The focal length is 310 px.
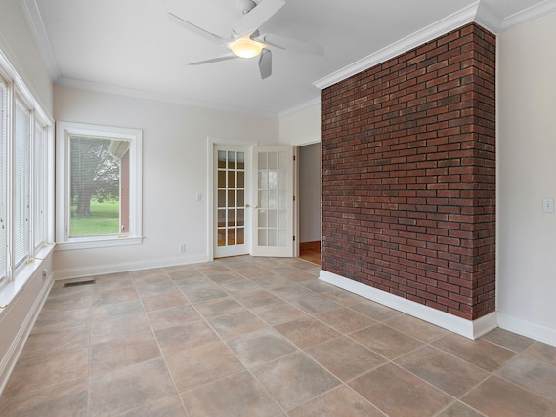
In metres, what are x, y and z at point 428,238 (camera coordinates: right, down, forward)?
(1.34, 0.27, 2.72)

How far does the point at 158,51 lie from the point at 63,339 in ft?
9.07

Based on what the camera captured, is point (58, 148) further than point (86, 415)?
Yes

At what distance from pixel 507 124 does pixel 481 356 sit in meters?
1.84

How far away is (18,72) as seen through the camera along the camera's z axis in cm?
221

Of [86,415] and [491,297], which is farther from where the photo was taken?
[491,297]

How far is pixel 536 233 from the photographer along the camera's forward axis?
2.37 metres

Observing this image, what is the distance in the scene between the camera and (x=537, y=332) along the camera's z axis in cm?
235

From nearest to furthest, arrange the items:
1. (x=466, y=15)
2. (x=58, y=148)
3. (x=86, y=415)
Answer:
(x=86, y=415)
(x=466, y=15)
(x=58, y=148)

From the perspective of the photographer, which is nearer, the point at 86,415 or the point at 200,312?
the point at 86,415

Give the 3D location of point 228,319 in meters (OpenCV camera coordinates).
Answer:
(-0.45, 1.00, 2.75)

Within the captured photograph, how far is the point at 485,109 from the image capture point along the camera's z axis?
2464 millimetres

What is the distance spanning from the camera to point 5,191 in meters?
2.26

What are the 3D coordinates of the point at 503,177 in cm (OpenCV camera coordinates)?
(189, -26, 254)

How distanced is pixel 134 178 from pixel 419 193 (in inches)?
147

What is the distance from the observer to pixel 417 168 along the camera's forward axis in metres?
2.79

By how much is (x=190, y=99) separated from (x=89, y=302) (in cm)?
310

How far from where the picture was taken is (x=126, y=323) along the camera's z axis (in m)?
2.67

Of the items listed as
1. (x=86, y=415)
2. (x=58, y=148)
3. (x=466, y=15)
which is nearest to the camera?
(x=86, y=415)

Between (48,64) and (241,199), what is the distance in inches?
125

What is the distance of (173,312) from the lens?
114 inches

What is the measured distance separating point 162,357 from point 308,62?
3125 millimetres

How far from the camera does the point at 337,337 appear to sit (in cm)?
241
